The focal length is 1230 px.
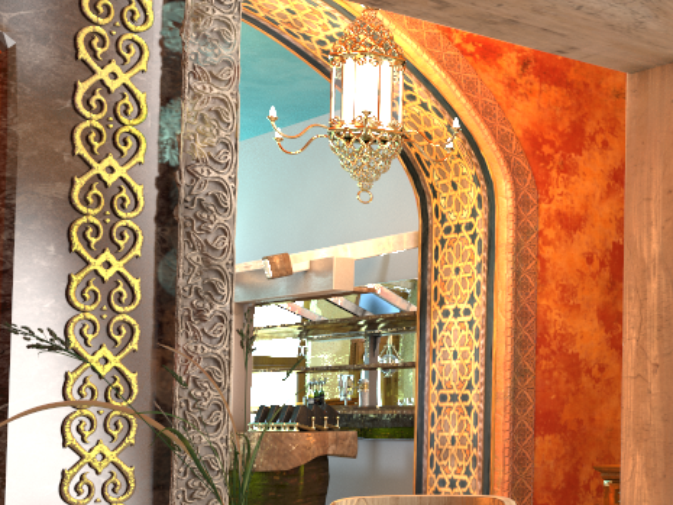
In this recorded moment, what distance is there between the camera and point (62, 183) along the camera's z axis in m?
4.96

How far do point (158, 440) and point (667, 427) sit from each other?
2.17 metres

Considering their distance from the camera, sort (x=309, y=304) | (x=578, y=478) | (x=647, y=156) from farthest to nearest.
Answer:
(x=309, y=304)
(x=578, y=478)
(x=647, y=156)

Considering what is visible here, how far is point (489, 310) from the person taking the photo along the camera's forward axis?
387 inches

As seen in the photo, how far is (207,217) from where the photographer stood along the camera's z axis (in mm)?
5080

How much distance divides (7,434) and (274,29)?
19.3 feet

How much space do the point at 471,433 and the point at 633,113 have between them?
6408 mm

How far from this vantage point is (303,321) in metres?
12.8

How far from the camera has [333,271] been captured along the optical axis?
10.1m

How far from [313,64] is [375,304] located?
111 inches

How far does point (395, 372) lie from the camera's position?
39.2ft

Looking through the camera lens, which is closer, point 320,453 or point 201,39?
point 201,39

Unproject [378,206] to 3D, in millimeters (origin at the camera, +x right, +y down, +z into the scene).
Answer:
(385, -450, 12572)

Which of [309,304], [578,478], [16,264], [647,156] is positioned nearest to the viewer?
[647,156]

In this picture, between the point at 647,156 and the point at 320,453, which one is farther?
the point at 320,453

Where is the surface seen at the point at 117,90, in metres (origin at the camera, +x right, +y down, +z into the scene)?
(-0.75, -0.58, 5.08)

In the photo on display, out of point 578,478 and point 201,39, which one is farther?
point 578,478

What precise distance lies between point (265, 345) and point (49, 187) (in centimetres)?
939

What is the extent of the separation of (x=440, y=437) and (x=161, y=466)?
5.49m

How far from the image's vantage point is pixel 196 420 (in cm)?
498

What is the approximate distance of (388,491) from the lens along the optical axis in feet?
39.4

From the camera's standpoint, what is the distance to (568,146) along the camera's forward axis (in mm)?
10197

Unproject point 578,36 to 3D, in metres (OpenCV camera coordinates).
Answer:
(0.63, -0.61, 3.47)
